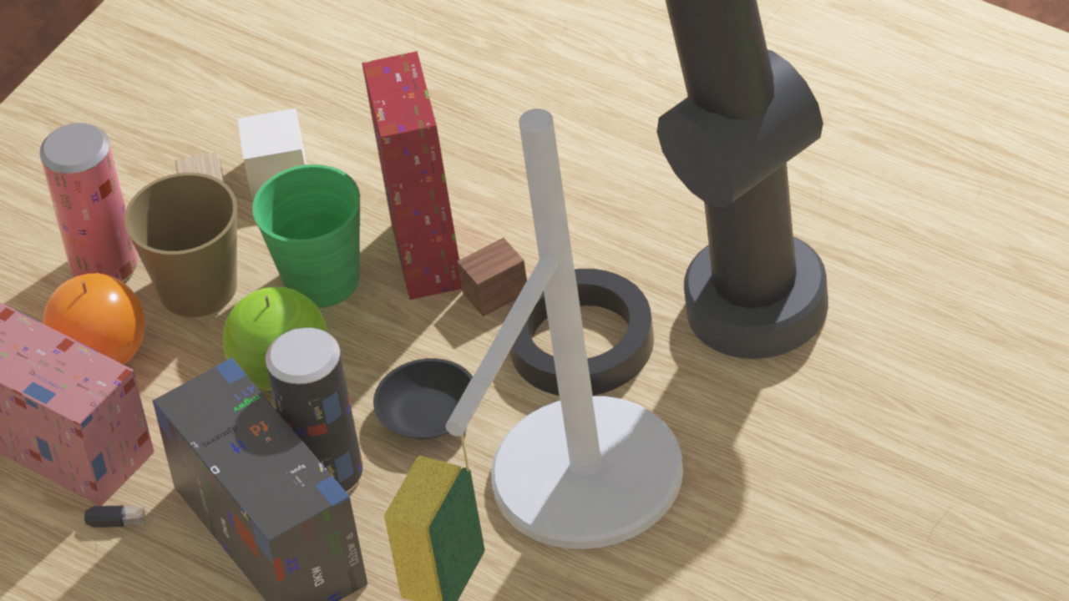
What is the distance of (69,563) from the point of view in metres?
3.16

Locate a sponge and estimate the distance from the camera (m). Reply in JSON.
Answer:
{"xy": [434, 531], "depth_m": 2.896}

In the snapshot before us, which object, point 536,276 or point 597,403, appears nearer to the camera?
point 536,276

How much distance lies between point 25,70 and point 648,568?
182.2cm

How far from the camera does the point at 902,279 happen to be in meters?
3.27

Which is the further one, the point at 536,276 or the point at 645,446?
the point at 645,446

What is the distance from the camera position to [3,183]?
344.0cm

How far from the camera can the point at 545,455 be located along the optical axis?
316.8 cm

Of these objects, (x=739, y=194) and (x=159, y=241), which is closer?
(x=739, y=194)

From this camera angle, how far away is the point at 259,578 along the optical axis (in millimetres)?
3105

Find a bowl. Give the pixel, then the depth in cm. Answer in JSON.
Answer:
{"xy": [420, 397], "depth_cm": 323.3}

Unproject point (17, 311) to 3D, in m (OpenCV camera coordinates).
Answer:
(-0.379, 0.008, 3.214)

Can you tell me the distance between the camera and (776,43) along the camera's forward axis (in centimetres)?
345.6

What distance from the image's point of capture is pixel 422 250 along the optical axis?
10.733ft

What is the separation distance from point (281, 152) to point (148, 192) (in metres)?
0.12

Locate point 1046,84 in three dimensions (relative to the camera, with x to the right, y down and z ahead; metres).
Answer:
(0.397, -0.167, 3.394)

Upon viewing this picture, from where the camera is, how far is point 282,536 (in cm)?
303.5

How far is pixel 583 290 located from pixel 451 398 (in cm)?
13.3

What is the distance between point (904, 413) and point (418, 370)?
36.1 cm
